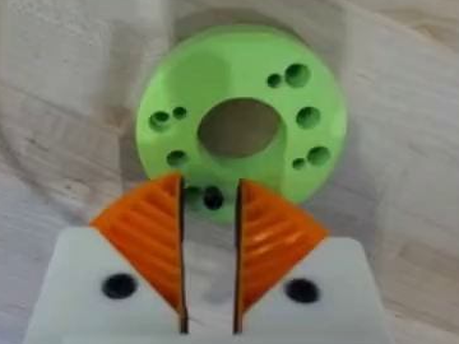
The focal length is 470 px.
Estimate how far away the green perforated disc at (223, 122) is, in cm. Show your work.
Actual size ≈ 8.6 cm
Edges: (138, 145), (339, 93)
Apparent size = √((339 - 138)² + (145 - 93)²) = 208 px
Depth = focal length × actual size / apparent size = 470 × 8.6 / 208 = 19.4 cm
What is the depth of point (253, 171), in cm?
21.1
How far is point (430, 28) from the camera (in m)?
0.20
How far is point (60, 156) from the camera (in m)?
0.22
